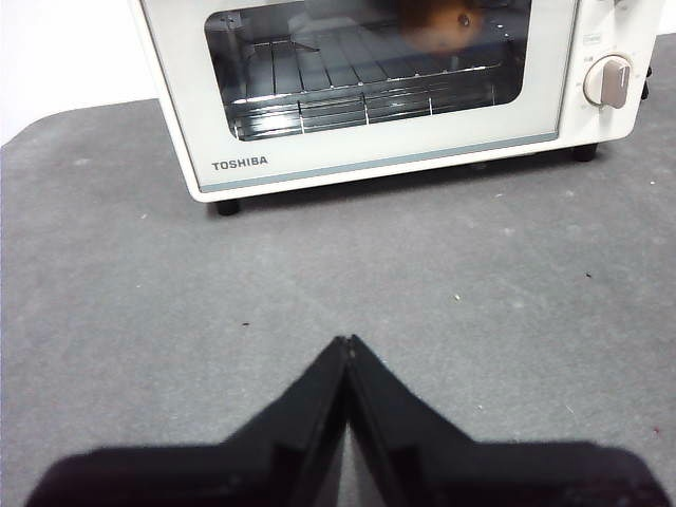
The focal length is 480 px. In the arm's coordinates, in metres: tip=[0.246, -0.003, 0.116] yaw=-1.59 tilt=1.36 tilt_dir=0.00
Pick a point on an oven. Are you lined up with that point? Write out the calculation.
Oven: at (287, 95)
Going straight down, the gripper lands: below the picture
Error right in the picture ≈ -0.042 m
Error up in the picture ≈ 0.268 m
Picture right, in the arm's axes = (cos(yaw), sin(yaw)) = (cos(-1.59), sin(-1.59)) = (-0.019, -1.000)
Picture up, in the arm's axes = (-sin(yaw), cos(yaw)) = (1.000, -0.019)
Move = error right × picture right + error up × picture up = -0.042 × (-0.019, -1.000) + 0.268 × (1.000, -0.019) = (0.269, 0.037) m
Target = tip + move = (0.246, -0.003) + (0.269, 0.037) = (0.515, 0.034) m
Distance to move = √(0.269² + 0.037²) = 0.272 m
Lined up (within 0.02 m)? 0.272 ≥ 0.02, so no
